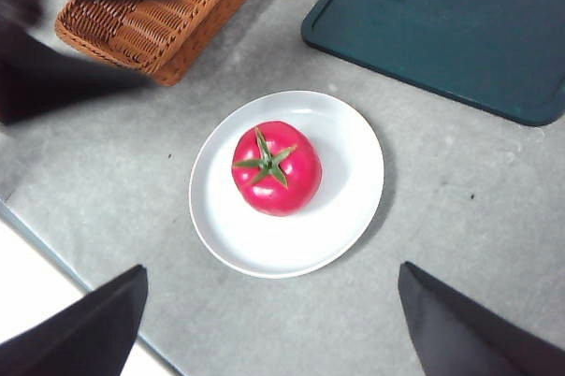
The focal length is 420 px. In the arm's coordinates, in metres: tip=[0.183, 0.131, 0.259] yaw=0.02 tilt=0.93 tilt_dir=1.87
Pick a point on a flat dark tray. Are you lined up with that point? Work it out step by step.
Flat dark tray: at (444, 28)
Going straight down, the gripper lands at: (376, 360)
Gap right in the picture ~ 0.100 m
Gap up in the picture ~ 0.297 m
Picture right, in the arm's axes = (cos(yaw), sin(yaw)) = (cos(0.02), sin(0.02)) = (1.000, 0.020)
Picture up, in the arm's axes = (-sin(yaw), cos(yaw)) = (-0.020, 1.000)
Move = gap right * picture right + gap up * picture up = 0.100 * (1.000, 0.020) + 0.297 * (-0.020, 1.000) = (0.094, 0.299) m
Target = tip + move = (0.183, 0.131) + (0.094, 0.299) = (0.277, 0.430) m
Length of the move = sqrt(0.094**2 + 0.299**2) = 0.313 m
Lined up (within 0.02 m)? 0.313 >= 0.02, so no
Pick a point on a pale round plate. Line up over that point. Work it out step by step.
Pale round plate: at (350, 187)
Going straight down, the gripper lands at: (376, 360)
Gap right in the picture ~ -0.006 m
Gap up in the picture ~ 0.142 m
Picture right, in the arm's axes = (cos(yaw), sin(yaw)) = (cos(0.02), sin(0.02)) = (1.000, 0.020)
Picture up, in the arm's axes = (-sin(yaw), cos(yaw)) = (-0.020, 1.000)
Move = gap right * picture right + gap up * picture up = -0.006 * (1.000, 0.020) + 0.142 * (-0.020, 1.000) = (-0.009, 0.142) m
Target = tip + move = (0.183, 0.131) + (-0.009, 0.142) = (0.174, 0.273) m
Length of the move = sqrt((-0.009)**2 + 0.142**2) = 0.142 m
Lined up already (within 0.02 m)? 0.142 >= 0.02, so no
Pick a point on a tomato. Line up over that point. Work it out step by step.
Tomato: at (275, 169)
Going straight down, the gripper lands at: (376, 360)
Gap right in the picture ~ -0.056 m
Gap up in the picture ~ 0.134 m
Picture right, in the arm's axes = (cos(yaw), sin(yaw)) = (cos(0.02), sin(0.02)) = (1.000, 0.020)
Picture up, in the arm's axes = (-sin(yaw), cos(yaw)) = (-0.020, 1.000)
Move = gap right * picture right + gap up * picture up = -0.056 * (1.000, 0.020) + 0.134 * (-0.020, 1.000) = (-0.059, 0.133) m
Target = tip + move = (0.183, 0.131) + (-0.059, 0.133) = (0.124, 0.264) m
Length of the move = sqrt((-0.059)**2 + 0.133**2) = 0.145 m
Lined up already (within 0.02 m)? 0.145 >= 0.02, so no
